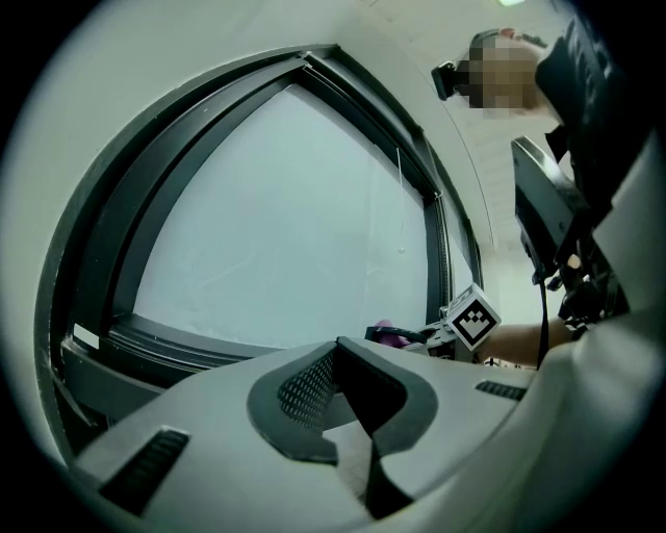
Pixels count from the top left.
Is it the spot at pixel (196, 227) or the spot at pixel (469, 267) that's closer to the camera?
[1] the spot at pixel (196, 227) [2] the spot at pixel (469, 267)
1
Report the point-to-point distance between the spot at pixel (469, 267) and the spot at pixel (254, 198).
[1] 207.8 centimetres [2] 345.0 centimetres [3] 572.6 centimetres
1
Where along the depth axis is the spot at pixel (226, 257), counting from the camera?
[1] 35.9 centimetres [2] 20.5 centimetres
2
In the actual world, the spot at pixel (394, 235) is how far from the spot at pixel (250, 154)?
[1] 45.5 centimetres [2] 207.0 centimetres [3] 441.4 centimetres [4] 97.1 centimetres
1
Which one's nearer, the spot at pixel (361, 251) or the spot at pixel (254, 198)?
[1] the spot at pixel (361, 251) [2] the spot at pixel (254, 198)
2
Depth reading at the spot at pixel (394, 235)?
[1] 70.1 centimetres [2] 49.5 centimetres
2
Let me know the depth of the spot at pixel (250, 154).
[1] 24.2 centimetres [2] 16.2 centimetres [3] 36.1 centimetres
1
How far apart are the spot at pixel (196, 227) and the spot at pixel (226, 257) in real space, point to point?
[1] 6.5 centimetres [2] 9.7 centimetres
1
